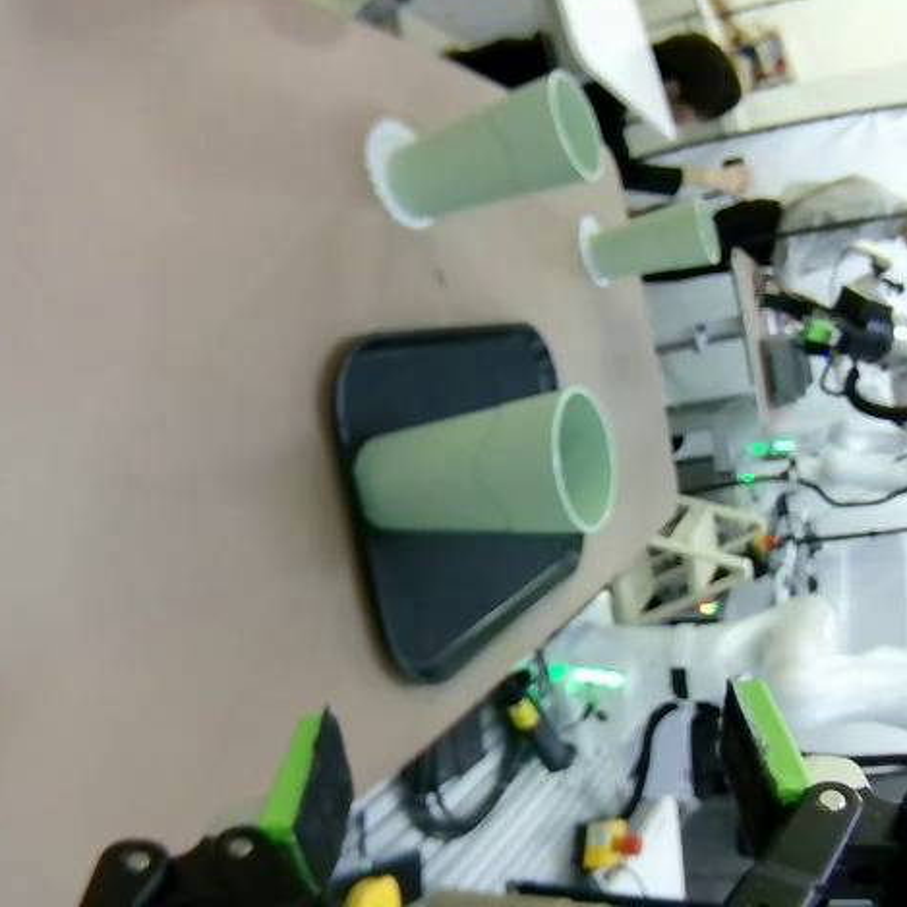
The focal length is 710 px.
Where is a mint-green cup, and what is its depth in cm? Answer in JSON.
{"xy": [528, 463], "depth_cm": 38.9}
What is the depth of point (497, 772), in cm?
84.6
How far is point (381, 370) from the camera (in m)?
0.52
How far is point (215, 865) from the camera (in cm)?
8.9
